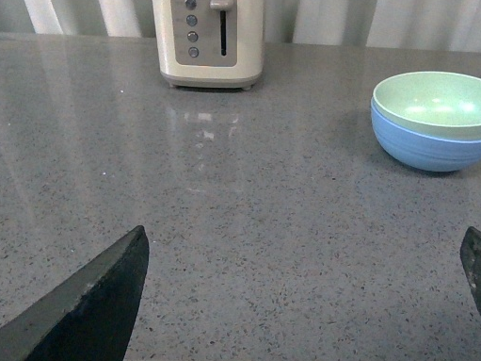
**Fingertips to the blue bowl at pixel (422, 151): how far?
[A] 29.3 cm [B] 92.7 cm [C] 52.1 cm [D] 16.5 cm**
A

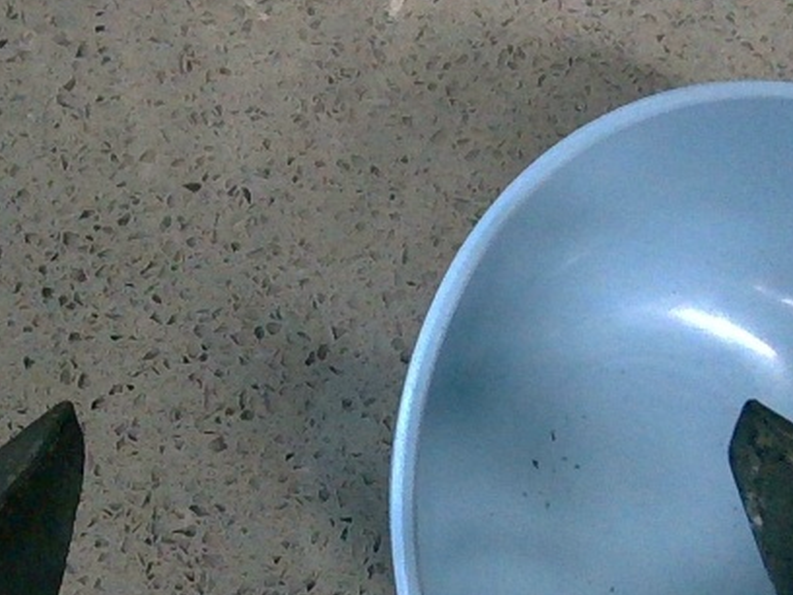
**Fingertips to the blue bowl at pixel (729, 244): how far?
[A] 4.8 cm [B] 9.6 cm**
B

